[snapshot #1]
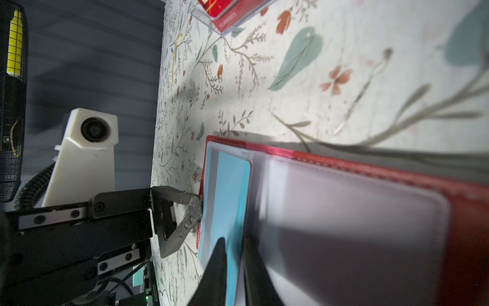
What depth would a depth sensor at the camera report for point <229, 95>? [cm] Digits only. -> 14.1
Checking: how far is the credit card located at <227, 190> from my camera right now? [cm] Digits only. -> 10.9
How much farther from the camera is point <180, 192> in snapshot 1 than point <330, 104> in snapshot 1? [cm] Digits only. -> 9.0
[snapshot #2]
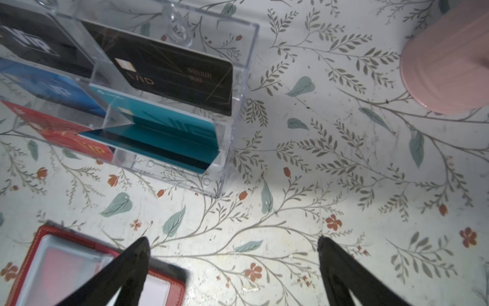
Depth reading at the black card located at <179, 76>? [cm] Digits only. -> 10.8
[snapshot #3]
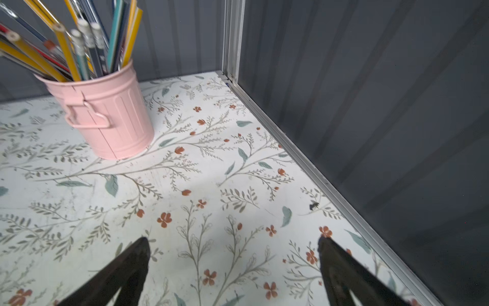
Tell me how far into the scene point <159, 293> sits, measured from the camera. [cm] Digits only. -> 16.3
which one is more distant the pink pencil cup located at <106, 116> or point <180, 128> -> point <180, 128>
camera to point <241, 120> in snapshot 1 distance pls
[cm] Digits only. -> 12.4
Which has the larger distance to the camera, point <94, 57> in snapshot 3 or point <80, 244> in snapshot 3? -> point <80, 244> in snapshot 3
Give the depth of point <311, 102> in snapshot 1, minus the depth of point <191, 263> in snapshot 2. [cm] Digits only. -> -9.3
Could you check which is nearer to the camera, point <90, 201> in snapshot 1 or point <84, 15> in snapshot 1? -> point <90, 201> in snapshot 1
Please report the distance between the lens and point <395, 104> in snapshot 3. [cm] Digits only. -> 19.9
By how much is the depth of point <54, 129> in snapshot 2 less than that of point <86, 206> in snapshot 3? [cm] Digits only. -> 5.6
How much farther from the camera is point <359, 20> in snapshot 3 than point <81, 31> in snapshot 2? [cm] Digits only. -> 10.9
